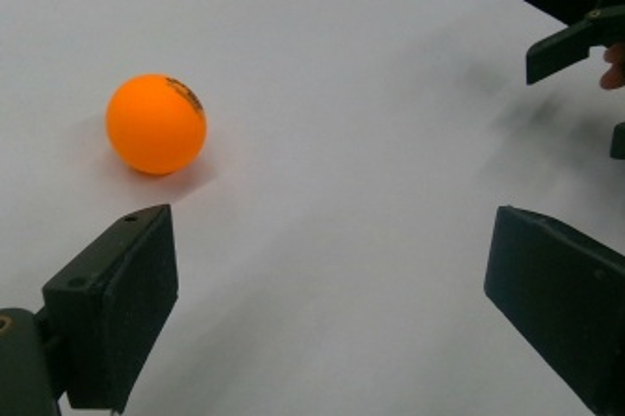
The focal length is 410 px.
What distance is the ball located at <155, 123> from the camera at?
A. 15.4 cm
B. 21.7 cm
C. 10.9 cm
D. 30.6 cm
A
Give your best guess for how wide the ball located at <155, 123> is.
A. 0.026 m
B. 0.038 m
B
